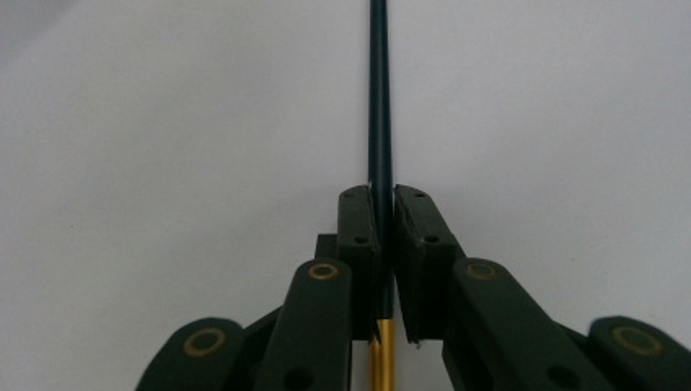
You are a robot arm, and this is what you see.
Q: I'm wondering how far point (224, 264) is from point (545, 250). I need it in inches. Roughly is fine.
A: Straight line: 4 inches.
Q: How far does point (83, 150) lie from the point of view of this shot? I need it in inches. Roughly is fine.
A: About 5 inches.
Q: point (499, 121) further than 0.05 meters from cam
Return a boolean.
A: True
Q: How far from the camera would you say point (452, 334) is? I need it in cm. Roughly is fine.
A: Roughly 7 centimeters from the viewpoint.
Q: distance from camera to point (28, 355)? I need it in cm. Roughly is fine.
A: The camera is 11 centimeters from point (28, 355).
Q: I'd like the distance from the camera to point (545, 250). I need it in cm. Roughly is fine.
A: Close to 11 centimeters.
